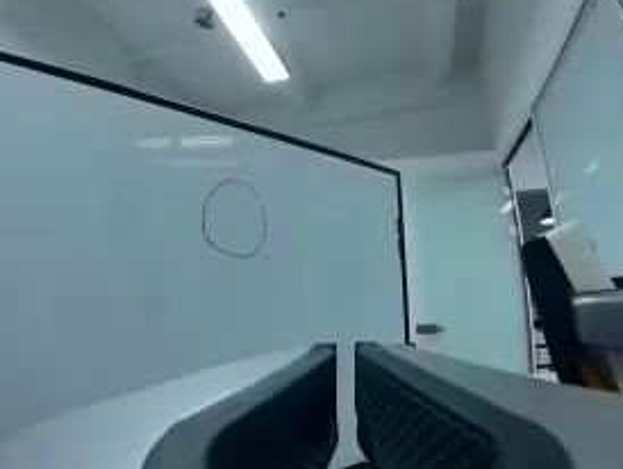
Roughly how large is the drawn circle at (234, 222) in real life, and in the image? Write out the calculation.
Actual span ~ 17.3 cm
Endpoints: (227, 252), (245, 179)
Span in pixels = sqrt((245 - 227)**2 + (252 - 179)**2) = 75 px
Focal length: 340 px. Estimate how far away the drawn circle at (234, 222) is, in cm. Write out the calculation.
Depth = focal length * actual span / span in pixels = 340 * 17.3 / 75 = 78.4 cm
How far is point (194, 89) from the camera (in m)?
3.079
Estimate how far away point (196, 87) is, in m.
3.045
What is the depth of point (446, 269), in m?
2.822
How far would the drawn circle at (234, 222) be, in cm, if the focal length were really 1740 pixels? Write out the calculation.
Depth = focal length * actual span / span in pixels = 1740 * 17.3 / 75 = 401.4 cm
